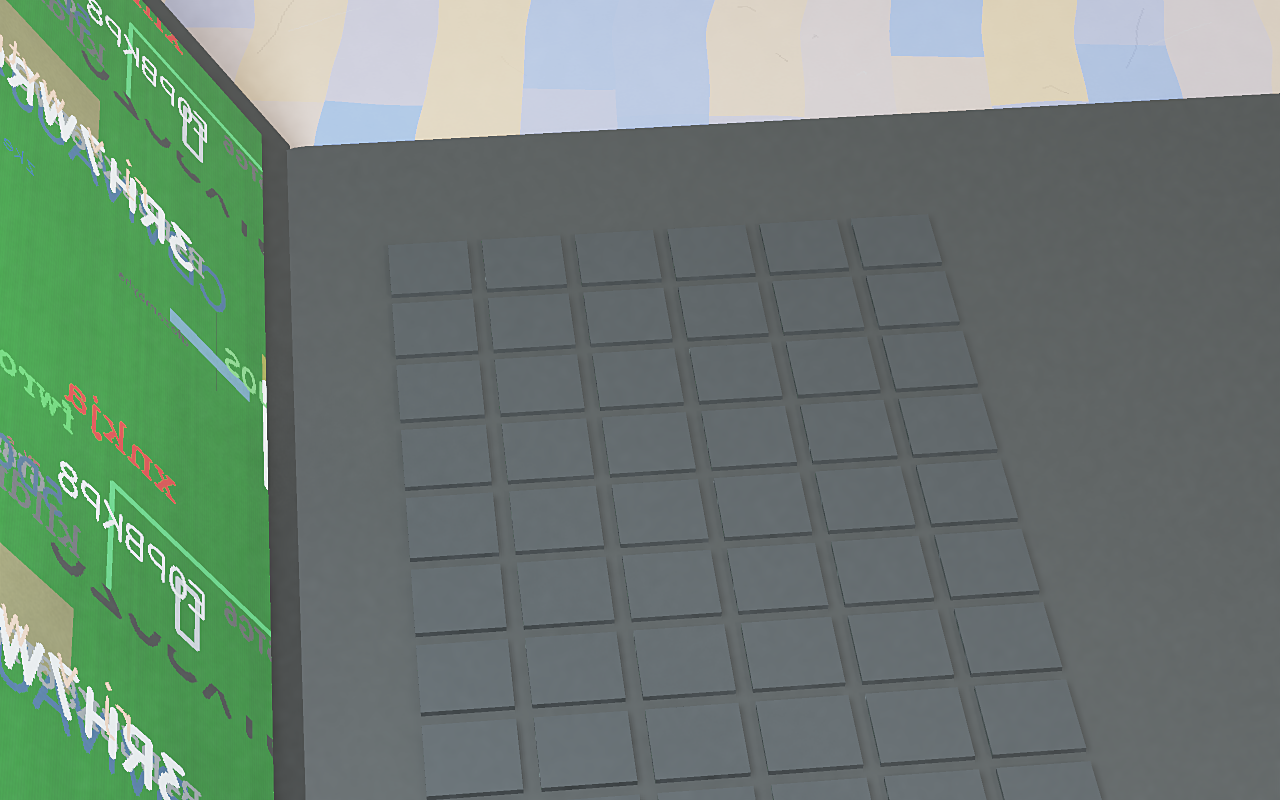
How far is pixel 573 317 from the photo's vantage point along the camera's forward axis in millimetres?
588

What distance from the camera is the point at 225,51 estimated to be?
2.227ft

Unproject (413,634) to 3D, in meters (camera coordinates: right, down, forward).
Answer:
(-0.040, 0.041, 0.521)

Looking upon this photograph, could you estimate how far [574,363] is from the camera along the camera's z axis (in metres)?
0.58

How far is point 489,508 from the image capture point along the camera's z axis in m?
0.55

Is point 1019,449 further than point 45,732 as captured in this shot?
Yes

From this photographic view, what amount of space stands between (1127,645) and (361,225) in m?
0.19

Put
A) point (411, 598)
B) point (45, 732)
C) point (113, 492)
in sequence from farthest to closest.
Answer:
1. point (411, 598)
2. point (113, 492)
3. point (45, 732)

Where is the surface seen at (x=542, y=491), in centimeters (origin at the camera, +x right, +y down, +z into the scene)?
(-1.8, 1.7, 54.8)

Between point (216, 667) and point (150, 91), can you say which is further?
point (150, 91)

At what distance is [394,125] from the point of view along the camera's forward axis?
0.66 m

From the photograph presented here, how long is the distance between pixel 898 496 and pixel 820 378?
36mm

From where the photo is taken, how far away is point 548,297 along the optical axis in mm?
591

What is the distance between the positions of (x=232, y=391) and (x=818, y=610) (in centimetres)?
11.4

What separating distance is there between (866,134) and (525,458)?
127mm

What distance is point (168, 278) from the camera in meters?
0.54

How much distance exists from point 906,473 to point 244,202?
0.473 ft

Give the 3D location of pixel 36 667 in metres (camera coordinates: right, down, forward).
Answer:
(-0.088, 0.039, 0.433)

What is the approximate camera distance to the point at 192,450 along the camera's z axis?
1.693 ft

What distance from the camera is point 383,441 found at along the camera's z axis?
560mm

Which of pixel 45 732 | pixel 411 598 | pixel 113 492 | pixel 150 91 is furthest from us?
pixel 150 91

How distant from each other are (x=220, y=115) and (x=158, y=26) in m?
0.02
